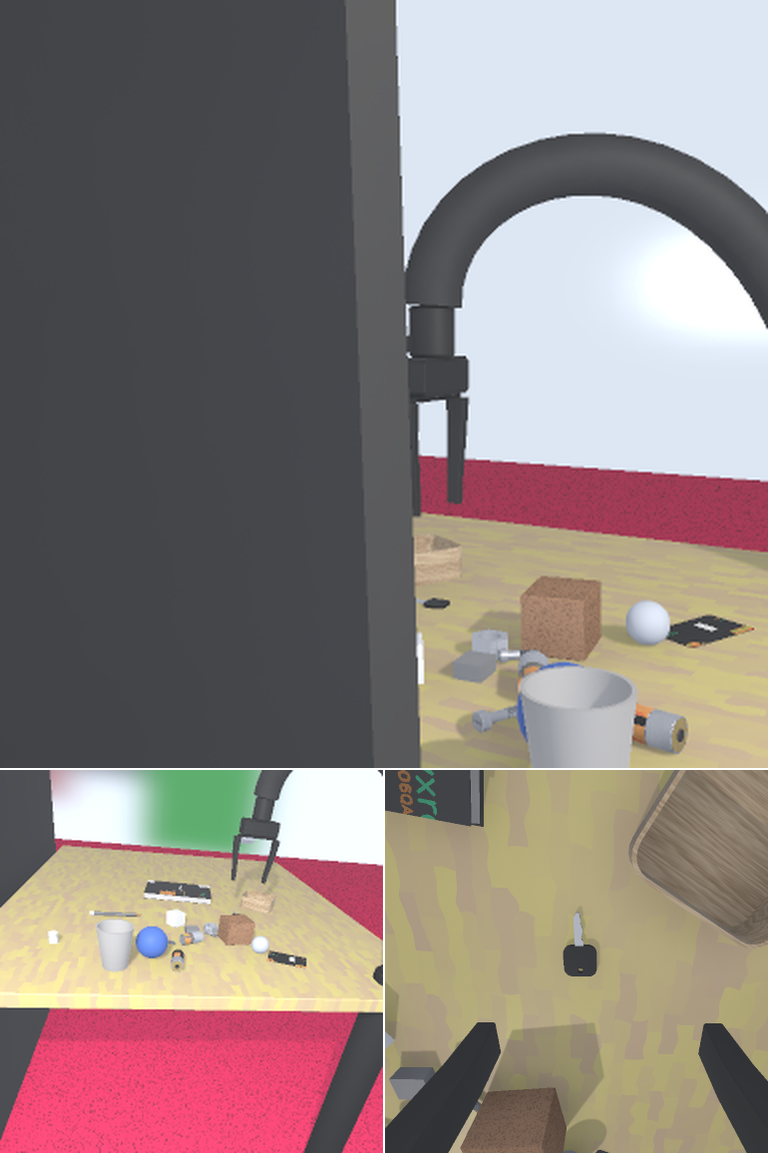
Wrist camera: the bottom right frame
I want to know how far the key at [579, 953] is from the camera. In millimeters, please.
Around 202 mm
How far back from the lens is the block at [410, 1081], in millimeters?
Around 263 mm
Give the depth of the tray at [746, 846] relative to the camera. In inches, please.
Around 6.3 in
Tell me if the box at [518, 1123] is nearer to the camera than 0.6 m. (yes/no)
Yes
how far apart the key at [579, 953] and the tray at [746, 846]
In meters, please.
Around 0.125 m
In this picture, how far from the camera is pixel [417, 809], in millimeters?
Around 162 mm
